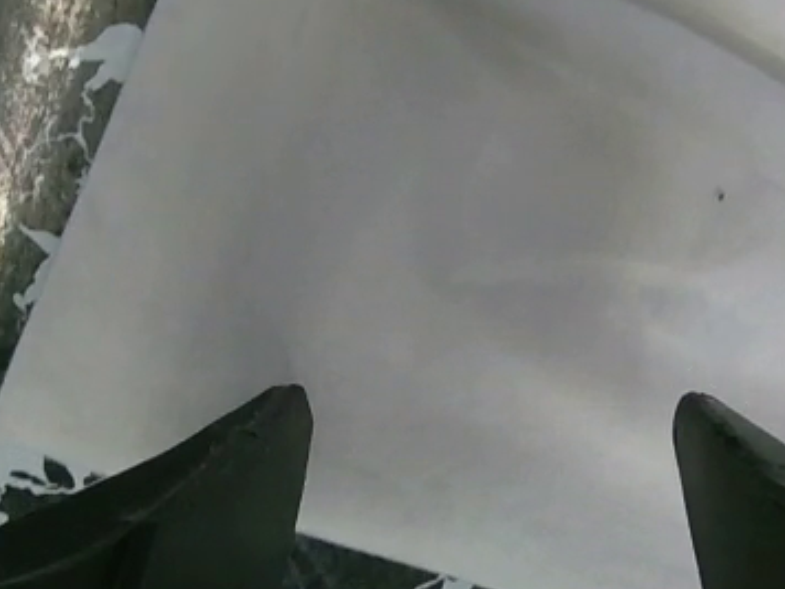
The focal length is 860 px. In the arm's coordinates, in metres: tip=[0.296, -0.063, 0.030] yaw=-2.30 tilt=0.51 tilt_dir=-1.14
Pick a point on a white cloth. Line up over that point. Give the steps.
White cloth: at (417, 177)
Spot straight below the gripper: (467, 362)
Gap right in the picture ≈ -0.008 m
Gap up in the picture ≈ 0.038 m
Picture right, in the arm's axes = (cos(yaw), sin(yaw)) = (cos(-2.30), sin(-2.30)) = (-0.666, -0.746)
Picture up, in the arm's axes = (-sin(yaw), cos(yaw)) = (0.746, -0.666)
Move = gap right × picture right + gap up × picture up = -0.008 × (-0.666, -0.746) + 0.038 × (0.746, -0.666) = (0.034, -0.019) m
New position = tip + move = (0.296, -0.063) + (0.034, -0.019) = (0.330, -0.082) m
Distance to move = √(0.034² + (-0.019)²) = 0.039 m
Lined up before moving (within 0.02 m)? 0.039 ≥ 0.02, so no
